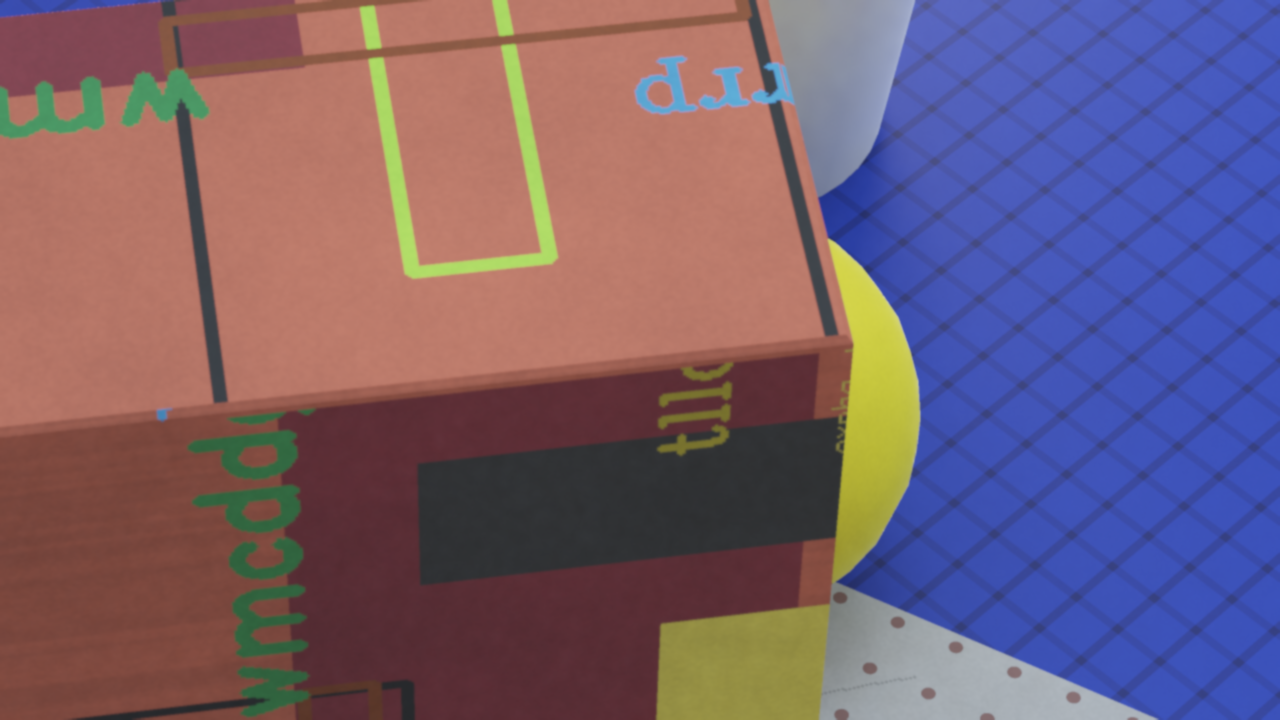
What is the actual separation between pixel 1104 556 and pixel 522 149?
0.250 m

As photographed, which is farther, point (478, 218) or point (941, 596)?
point (941, 596)

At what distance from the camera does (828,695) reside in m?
0.722

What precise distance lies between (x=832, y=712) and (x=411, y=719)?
190 mm

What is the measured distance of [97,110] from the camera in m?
0.517

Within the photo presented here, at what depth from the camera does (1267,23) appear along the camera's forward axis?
0.820 metres

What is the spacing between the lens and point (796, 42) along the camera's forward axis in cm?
74.7

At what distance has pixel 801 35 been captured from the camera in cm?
74.5

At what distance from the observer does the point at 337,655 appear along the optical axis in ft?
1.730

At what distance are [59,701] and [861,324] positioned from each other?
20.3 centimetres

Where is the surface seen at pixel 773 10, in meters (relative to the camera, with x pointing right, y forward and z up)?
(0.022, 0.738, 0.057)

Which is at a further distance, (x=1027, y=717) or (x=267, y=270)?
(x=1027, y=717)

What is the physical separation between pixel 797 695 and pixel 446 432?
0.072 m

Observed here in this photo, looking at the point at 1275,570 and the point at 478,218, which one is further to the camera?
the point at 1275,570

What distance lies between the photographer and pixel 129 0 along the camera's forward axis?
817 mm

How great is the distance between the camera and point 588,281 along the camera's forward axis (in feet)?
1.647

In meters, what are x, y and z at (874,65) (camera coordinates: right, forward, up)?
(0.040, 0.767, 0.050)

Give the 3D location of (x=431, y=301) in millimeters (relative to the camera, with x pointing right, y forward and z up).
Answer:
(-23, 500, 6)

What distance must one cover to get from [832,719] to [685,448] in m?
0.218

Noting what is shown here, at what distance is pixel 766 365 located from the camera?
499 millimetres

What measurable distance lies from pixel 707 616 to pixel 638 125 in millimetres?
60
